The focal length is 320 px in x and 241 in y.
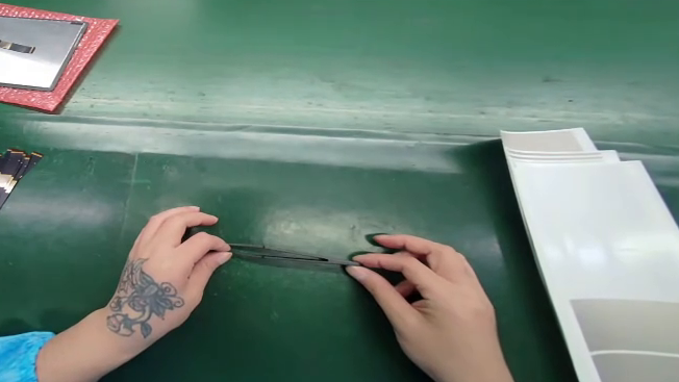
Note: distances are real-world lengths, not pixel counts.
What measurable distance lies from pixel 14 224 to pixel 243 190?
0.236 meters

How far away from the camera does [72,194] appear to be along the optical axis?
256mm

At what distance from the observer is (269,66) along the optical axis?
0.369 m

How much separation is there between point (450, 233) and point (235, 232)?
7.46 inches

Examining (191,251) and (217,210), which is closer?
(191,251)

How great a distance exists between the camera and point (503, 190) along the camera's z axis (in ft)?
1.300

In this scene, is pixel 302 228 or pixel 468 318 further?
pixel 302 228

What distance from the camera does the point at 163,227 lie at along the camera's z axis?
9.68 inches

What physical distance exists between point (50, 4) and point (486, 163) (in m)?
0.594

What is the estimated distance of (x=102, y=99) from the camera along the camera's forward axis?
0.292 m

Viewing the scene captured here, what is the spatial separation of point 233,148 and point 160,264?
164 mm

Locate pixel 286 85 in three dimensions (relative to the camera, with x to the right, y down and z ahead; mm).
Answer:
(-49, -157, 369)

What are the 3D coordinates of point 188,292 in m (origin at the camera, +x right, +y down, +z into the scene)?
(-0.106, 0.104, 0.242)

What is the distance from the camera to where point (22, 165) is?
0.786 ft

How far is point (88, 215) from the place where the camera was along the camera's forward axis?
0.260 meters

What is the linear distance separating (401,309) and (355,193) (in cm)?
12.1

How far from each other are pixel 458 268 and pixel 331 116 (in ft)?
0.661

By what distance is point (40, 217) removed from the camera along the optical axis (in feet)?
0.794

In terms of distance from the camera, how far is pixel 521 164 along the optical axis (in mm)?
385

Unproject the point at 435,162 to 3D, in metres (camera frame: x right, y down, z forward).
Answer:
(0.083, -0.039, 0.387)
